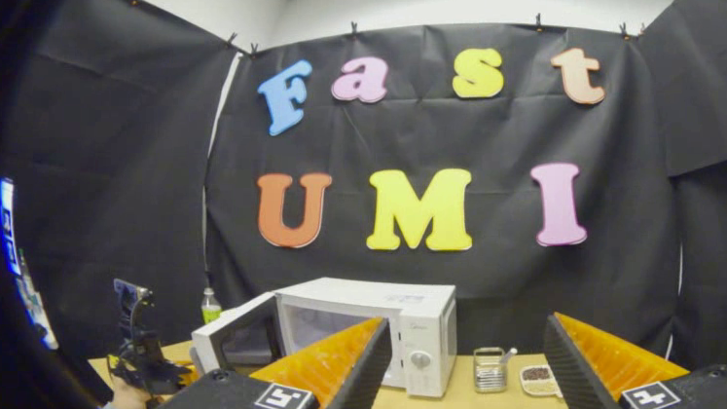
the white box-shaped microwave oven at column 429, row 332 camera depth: 0.548 m
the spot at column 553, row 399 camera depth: 0.440 m
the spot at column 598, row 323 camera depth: 0.734 m
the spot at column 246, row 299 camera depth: 1.205 m
